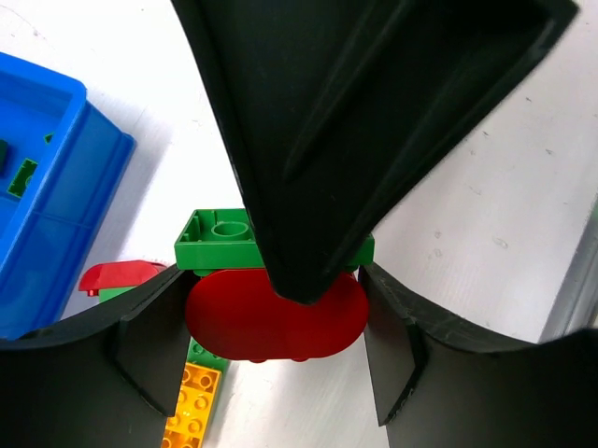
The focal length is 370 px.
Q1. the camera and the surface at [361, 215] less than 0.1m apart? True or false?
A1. True.

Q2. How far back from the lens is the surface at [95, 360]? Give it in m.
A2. 0.071m.

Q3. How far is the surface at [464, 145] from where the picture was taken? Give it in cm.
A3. 31.6cm.

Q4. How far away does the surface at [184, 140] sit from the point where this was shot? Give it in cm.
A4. 32.2cm.

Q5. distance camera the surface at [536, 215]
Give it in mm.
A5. 305mm.

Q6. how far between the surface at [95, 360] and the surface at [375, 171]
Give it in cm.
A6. 6.8cm.

